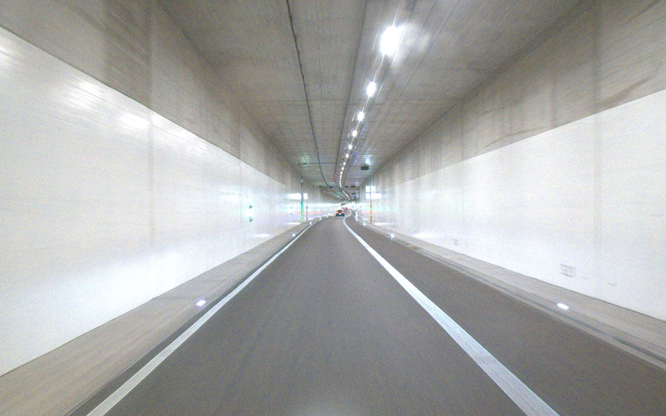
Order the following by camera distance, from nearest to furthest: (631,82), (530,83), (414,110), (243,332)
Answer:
(243,332)
(631,82)
(530,83)
(414,110)

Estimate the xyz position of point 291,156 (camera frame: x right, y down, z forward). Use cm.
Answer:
(-287, -340, 4105)

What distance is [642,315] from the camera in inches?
324

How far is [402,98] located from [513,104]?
19.2ft

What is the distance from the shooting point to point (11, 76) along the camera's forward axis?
555 cm

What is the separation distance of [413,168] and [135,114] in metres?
23.7

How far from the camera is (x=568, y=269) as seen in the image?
1128cm

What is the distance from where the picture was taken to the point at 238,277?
1276 cm

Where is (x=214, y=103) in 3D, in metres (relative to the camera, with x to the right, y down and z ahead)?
(-3.04, -2.57, 15.32)

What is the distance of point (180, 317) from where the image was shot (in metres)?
8.01

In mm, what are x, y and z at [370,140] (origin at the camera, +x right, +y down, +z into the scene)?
(2029, -3496, 32327)

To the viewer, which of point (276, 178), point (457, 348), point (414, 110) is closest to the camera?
point (457, 348)

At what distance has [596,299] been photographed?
9737 mm

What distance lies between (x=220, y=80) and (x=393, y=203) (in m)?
26.5

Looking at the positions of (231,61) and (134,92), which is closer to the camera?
(134,92)

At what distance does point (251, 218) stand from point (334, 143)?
12079 millimetres

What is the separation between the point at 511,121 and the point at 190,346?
35.0 feet

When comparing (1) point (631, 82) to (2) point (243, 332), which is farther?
(1) point (631, 82)

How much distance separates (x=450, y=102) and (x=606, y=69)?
36.5 feet

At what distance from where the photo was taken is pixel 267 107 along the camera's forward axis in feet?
69.6

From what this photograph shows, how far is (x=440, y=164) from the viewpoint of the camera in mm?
24116

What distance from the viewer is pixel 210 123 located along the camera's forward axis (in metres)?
14.8

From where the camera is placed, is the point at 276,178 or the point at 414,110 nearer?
the point at 414,110
